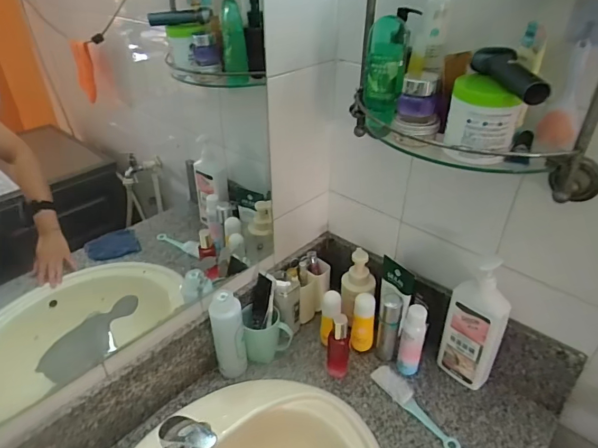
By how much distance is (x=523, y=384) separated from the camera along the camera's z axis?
2.657ft

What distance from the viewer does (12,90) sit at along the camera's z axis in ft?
7.638

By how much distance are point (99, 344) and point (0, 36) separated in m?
2.184

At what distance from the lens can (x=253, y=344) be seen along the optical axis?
87.1 centimetres

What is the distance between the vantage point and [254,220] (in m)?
1.061

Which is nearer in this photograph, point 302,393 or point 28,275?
point 302,393

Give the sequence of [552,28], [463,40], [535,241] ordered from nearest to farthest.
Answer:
[552,28], [463,40], [535,241]

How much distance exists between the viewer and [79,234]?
1.484m

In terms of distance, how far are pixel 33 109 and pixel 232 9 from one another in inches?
82.99

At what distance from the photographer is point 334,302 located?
0.869 m

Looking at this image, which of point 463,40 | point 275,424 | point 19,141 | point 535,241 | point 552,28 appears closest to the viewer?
point 552,28

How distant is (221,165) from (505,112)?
81.6 centimetres

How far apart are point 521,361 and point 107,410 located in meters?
0.760

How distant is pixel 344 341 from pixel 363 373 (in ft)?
0.381

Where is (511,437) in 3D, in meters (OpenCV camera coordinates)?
(0.386, 0.389, 0.756)

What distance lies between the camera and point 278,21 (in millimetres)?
739

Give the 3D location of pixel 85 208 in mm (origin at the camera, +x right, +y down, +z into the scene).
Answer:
(-758, -54, 1478)

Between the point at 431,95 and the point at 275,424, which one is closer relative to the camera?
the point at 431,95

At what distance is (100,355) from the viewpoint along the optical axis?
0.678m

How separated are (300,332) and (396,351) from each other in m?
0.231

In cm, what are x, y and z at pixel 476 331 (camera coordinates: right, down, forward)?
(32.9, 19.9, 77.0)

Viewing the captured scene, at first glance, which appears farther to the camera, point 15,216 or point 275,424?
point 15,216

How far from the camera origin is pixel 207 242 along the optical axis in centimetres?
103.7
